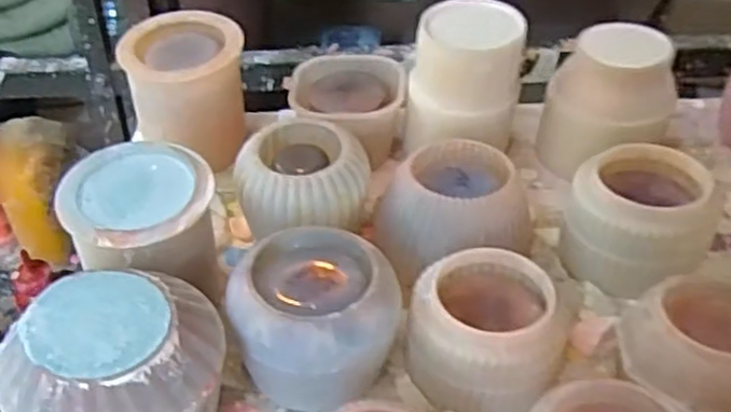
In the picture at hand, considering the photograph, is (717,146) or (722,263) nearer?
(722,263)

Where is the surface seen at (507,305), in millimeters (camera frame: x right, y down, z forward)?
(84, 62, 489)

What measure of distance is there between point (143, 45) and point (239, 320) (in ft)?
0.968

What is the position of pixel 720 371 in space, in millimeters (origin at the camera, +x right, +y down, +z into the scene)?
(185, 90, 445)

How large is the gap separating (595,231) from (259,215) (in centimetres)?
22.5

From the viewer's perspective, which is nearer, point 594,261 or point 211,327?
point 211,327

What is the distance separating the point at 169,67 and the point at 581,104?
1.043 ft

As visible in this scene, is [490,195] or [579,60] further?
[579,60]

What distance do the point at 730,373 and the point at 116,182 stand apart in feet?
1.221

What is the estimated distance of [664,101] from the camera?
24.81 inches

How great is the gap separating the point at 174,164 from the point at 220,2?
985mm

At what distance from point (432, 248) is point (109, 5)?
1.299 meters

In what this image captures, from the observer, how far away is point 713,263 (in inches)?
23.17

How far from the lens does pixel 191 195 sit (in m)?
0.490

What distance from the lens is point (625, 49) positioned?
0.613 m

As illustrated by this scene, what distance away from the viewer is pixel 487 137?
629 mm

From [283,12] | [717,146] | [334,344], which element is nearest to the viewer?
[334,344]

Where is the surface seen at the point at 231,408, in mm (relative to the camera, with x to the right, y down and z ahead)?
(-87, 131, 485)

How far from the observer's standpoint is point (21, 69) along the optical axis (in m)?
0.989

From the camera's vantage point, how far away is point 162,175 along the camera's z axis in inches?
19.58

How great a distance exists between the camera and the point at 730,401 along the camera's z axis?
17.68 inches

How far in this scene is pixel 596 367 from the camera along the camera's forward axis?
20.53 inches

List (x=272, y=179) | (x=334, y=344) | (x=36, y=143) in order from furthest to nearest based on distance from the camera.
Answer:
(x=36, y=143), (x=272, y=179), (x=334, y=344)
